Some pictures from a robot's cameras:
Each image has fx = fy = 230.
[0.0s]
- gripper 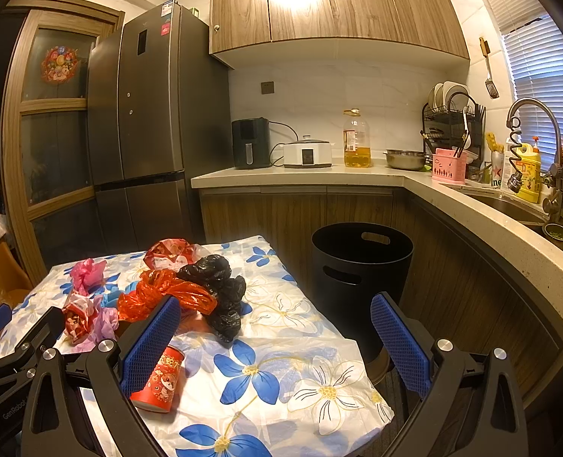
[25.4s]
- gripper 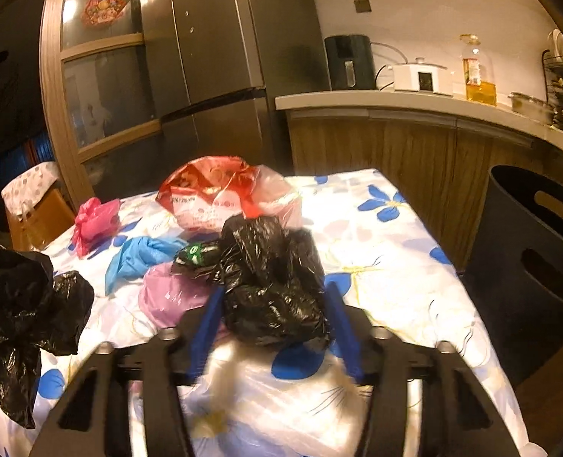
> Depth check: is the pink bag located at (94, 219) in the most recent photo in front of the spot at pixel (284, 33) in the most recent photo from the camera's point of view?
Yes
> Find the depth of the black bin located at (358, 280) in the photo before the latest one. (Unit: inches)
~15.6 inches
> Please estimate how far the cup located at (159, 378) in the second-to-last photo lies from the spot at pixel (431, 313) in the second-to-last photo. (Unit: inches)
~28.5 inches
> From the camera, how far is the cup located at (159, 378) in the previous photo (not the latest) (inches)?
~7.9 inches
